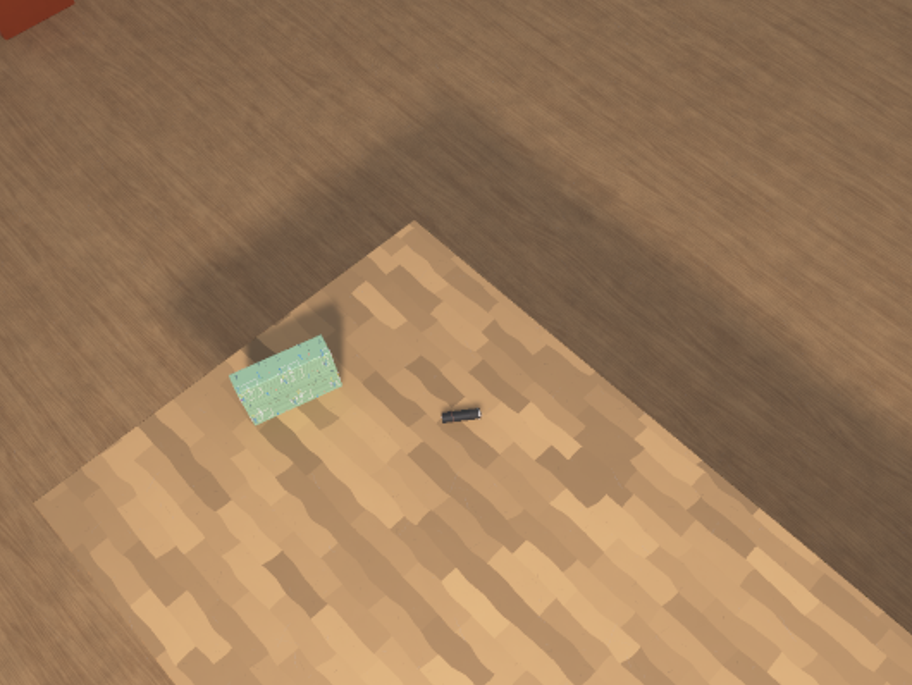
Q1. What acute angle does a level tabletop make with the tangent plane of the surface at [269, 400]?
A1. About 90°

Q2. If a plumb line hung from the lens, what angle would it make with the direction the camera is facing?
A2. About 32°

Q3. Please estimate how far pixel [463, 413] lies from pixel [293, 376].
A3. About 219 millimeters

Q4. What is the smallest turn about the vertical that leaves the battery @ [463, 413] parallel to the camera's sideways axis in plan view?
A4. About 6°

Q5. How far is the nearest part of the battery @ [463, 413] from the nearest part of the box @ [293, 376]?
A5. About 141 millimeters

